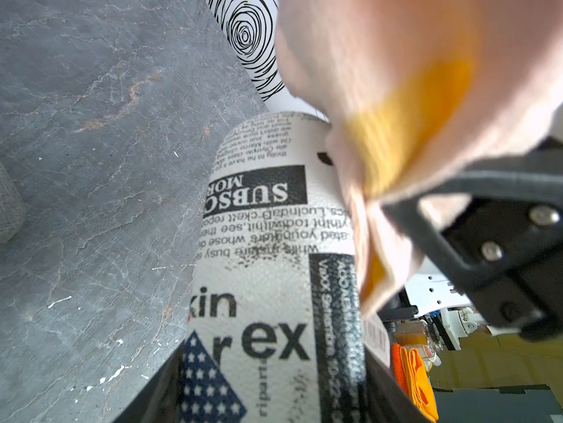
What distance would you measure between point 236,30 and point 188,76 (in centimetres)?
30.3

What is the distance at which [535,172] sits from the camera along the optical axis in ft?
0.262

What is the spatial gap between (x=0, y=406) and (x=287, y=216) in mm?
232

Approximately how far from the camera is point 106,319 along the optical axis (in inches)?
8.05

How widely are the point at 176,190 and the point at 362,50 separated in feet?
0.964

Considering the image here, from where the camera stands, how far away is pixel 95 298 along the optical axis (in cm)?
20.4

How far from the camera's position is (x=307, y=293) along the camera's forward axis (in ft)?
0.245

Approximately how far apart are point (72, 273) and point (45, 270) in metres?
0.018

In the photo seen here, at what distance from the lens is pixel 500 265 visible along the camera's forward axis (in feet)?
0.349

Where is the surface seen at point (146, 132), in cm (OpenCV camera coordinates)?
(-17.9, -9.7, 30.5)

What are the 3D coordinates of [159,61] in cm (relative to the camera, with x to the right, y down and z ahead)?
(-19.4, -22.3, 37.0)

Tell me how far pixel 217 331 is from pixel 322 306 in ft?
0.113

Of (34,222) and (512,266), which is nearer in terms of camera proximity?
(512,266)

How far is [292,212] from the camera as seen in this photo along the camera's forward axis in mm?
83

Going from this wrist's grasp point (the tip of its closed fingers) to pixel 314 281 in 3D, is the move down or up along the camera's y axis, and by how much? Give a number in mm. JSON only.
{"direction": "up", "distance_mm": 31}

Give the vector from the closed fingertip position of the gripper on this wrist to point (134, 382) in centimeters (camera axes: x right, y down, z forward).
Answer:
(-12.8, 9.2, 11.0)

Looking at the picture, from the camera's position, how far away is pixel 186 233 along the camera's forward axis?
0.975 ft

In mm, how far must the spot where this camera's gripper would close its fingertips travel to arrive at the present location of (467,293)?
100

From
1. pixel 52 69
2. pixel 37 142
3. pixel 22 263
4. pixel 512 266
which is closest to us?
pixel 512 266

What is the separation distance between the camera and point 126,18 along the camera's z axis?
34.7 cm

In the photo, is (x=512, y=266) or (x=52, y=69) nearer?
(x=512, y=266)

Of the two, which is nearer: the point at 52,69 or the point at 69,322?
the point at 69,322

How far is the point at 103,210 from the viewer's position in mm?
234

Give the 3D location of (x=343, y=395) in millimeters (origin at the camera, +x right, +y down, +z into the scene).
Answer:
(17, 48, 66)

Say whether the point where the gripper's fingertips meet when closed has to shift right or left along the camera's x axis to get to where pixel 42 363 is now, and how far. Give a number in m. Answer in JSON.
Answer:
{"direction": "left", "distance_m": 0.174}

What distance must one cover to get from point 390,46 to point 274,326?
0.081 m

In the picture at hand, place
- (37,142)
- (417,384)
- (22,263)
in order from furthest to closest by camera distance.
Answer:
(417,384)
(37,142)
(22,263)
